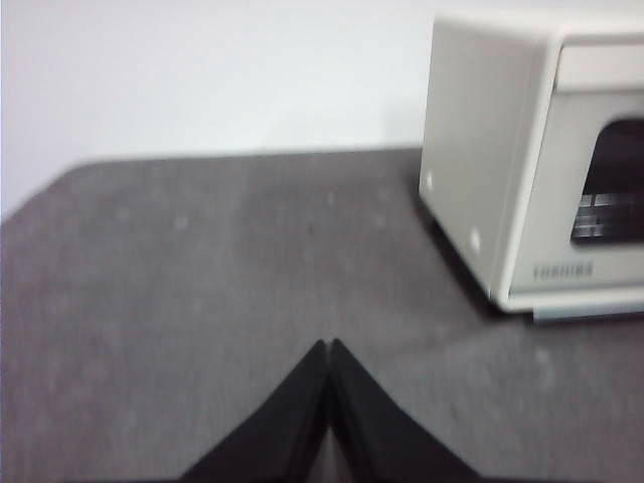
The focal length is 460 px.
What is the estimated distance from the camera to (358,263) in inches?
16.80

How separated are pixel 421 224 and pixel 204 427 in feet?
1.018

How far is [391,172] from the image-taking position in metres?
0.636

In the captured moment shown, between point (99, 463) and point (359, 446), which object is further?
point (99, 463)

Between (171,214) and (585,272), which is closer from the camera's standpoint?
(585,272)

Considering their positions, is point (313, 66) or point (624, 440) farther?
point (313, 66)

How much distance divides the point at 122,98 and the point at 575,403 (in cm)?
67.2

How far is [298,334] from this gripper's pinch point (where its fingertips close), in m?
0.221

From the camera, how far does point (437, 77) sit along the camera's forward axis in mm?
412

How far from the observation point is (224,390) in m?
0.294

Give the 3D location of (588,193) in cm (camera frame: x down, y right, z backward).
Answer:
(-2.9, 15.6, -27.7)

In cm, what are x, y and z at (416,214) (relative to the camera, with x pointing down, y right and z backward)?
(-3.1, 9.8, -51.7)

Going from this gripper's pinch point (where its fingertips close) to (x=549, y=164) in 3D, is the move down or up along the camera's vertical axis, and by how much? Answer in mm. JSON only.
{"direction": "up", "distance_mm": 74}

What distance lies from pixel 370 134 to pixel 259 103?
0.596 feet

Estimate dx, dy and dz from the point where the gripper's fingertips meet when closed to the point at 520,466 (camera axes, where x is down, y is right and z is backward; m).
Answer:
(0.090, 0.100, -0.121)

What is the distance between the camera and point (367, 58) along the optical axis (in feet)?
2.226

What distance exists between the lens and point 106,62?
0.645 m

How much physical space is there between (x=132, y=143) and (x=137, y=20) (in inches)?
6.86

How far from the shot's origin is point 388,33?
2.182 feet

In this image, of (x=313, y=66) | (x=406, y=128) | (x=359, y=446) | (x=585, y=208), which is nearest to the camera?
(x=359, y=446)

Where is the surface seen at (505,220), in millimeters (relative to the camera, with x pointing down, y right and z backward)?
(-14, 112, -292)

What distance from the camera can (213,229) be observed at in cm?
49.5

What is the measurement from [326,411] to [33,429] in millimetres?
247

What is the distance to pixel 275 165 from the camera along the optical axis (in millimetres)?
674

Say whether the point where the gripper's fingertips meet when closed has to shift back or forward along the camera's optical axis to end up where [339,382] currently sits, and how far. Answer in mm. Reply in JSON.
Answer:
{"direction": "back", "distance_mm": 28}

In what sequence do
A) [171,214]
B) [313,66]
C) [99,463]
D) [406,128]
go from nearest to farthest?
[99,463] < [171,214] < [313,66] < [406,128]

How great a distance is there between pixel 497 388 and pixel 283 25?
0.560m
